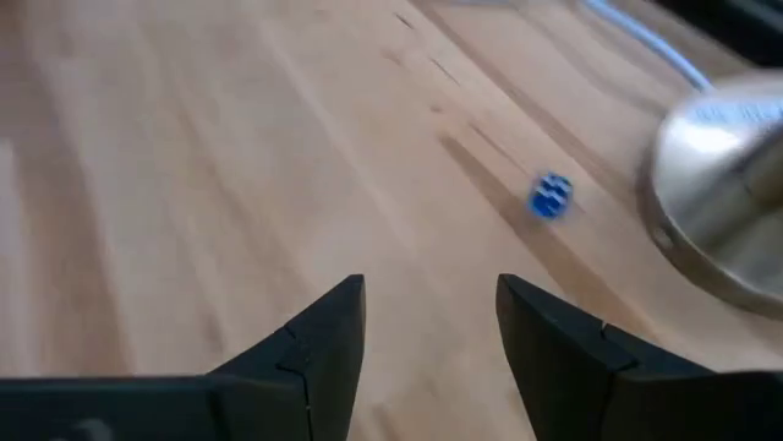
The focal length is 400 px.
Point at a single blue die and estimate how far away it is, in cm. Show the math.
Location: (549, 195)
Opposite edges: (540, 217), (558, 176)
Size in pixels = sqrt((558 - 540)**2 + (217 - 176)**2) = 45 px
True size ~ 2.0 cm
Distance = focal length * true size / size in pixels = 400 * 2.0 / 45 = 17.8 cm
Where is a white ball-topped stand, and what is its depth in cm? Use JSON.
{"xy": [722, 172], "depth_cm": 15.9}
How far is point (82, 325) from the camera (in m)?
0.199
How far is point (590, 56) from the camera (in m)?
0.218
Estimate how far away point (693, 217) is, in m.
0.156
